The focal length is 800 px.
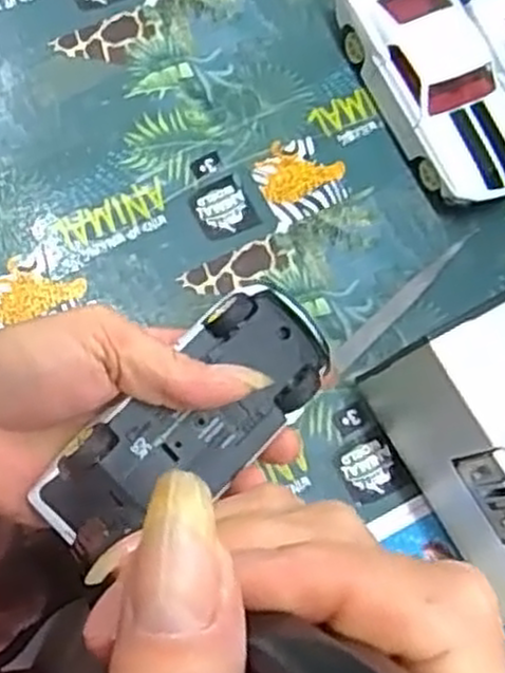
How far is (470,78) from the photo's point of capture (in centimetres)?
40.9

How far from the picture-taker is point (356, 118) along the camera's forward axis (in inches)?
16.78

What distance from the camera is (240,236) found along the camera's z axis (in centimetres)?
39.4

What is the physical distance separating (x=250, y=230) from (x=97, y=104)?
0.100m

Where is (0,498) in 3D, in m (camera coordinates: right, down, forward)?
(-0.097, 0.062, 0.293)

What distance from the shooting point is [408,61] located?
0.400 metres

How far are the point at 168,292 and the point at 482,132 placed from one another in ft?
0.558

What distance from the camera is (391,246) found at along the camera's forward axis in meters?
0.411

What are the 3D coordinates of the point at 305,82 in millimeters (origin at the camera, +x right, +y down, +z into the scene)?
(24, -130, 423)

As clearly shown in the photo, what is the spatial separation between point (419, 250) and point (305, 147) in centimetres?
7.6

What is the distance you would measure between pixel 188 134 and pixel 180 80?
30 mm

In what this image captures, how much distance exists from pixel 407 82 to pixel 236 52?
0.087 meters

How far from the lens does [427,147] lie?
0.408 m

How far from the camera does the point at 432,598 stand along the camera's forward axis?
5.52 inches

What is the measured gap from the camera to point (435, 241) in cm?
41.6

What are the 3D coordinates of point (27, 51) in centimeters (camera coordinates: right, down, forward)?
(-11.5, -14.5, 39.5)

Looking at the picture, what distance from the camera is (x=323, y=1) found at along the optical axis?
43.9 cm
